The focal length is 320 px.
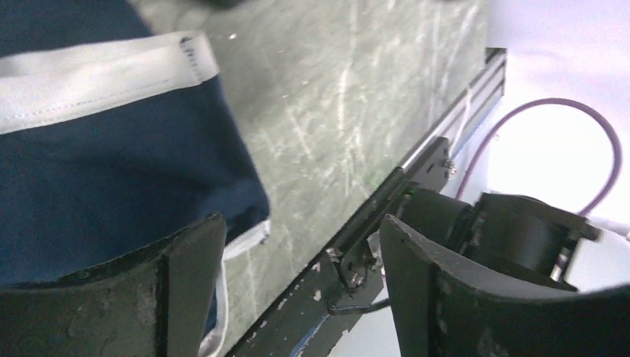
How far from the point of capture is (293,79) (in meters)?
0.20

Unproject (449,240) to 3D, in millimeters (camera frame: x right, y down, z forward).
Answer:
(119, 53, 281)

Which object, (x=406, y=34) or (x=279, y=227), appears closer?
(x=279, y=227)

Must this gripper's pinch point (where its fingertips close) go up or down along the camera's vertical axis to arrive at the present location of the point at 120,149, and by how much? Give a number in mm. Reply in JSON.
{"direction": "up", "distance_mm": 29}

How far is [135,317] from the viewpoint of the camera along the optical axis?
75 mm

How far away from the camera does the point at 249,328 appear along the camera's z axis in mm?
232

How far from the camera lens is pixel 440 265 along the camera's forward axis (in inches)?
3.33

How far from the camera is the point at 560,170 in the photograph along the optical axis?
1.605 feet

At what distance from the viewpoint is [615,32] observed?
0.35m

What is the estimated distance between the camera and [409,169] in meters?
0.33

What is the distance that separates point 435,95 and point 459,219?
0.13m

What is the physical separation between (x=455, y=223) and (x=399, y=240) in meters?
0.19

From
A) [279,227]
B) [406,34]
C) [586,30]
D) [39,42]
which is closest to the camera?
[39,42]

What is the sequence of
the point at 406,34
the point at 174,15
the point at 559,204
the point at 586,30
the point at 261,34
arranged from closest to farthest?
1. the point at 174,15
2. the point at 261,34
3. the point at 406,34
4. the point at 586,30
5. the point at 559,204

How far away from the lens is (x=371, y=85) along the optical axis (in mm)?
253

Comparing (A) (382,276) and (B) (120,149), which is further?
(A) (382,276)

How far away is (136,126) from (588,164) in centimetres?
56.9

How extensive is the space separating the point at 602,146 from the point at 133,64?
1.814 feet

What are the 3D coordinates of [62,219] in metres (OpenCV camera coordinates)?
(-0.096, 0.015, 0.121)

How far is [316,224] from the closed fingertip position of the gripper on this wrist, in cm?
10.6

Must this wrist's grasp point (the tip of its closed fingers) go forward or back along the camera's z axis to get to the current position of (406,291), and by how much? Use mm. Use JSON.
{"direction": "back", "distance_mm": 42}

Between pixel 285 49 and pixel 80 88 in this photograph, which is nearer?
pixel 80 88

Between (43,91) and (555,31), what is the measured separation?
1.641ft

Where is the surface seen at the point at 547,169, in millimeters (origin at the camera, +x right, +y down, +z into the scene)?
(369, -17, 503)

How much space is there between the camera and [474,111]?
421 millimetres

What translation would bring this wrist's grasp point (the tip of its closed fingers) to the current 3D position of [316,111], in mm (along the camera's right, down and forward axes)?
(7, -64, 68)
